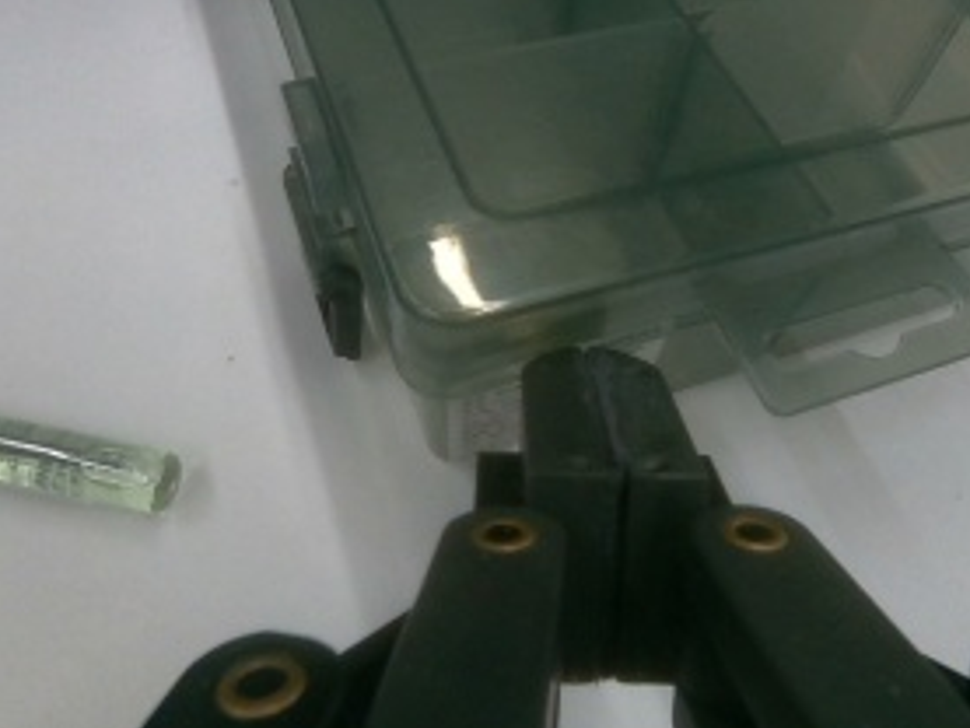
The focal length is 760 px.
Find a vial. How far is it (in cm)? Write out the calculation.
Location: (19, 456)
Opposite edges: (6, 486), (19, 421)
Size in the image = √((19 - 6)² + (486 - 421)²) = 66 px
True size ≈ 1.1 cm
Depth = focal length × true size / size in the image = 760 × 1.1 / 66 = 12.7 cm
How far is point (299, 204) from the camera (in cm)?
12.2
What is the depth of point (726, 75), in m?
0.124
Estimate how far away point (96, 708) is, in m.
0.111
